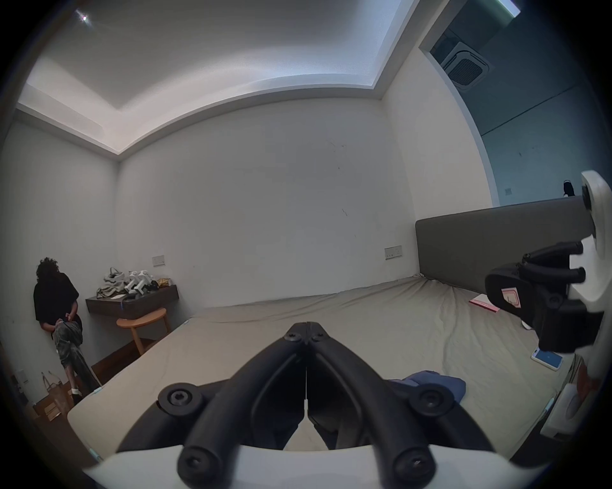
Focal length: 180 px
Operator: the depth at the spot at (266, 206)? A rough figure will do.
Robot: 5 feet.
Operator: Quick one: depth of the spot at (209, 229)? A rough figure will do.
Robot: 5 feet.
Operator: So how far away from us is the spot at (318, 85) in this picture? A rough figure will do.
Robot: 4 feet.
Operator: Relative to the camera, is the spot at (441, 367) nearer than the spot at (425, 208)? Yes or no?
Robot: Yes.
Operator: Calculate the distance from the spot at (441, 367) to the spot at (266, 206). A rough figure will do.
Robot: 5 feet.
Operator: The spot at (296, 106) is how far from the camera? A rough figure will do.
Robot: 5 feet.
